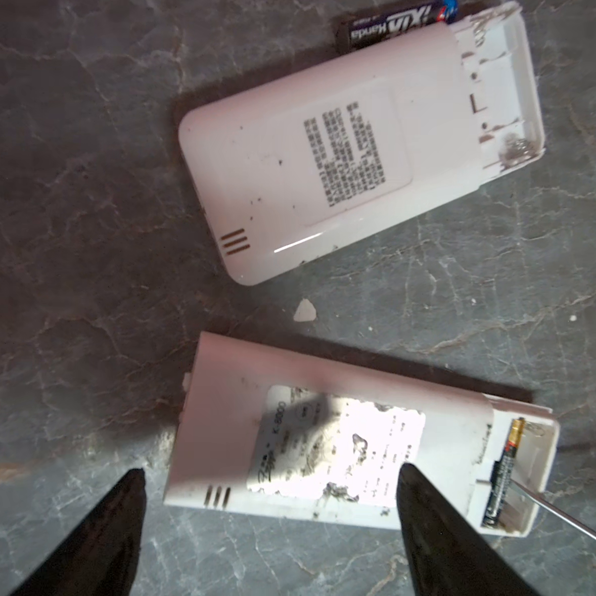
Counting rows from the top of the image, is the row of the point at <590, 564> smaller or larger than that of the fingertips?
larger
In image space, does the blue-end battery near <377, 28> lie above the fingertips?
yes
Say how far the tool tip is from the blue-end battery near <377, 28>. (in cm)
approx. 14 cm
